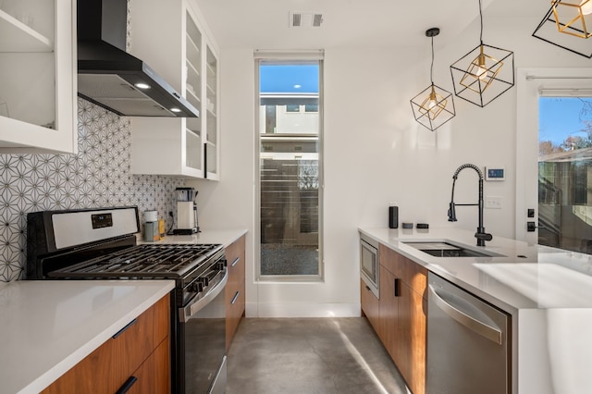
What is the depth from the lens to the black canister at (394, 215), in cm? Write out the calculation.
Edges: (393, 205), (393, 228)
Physical span parallel to the image plane ≈ 22.4 cm
Span in pixels = 228 - 205 = 23 px
Focal length ≈ 300 px
Depth = focal length * physical span / span in pixels = 300 * 22.4 / 23 = 292.2 cm
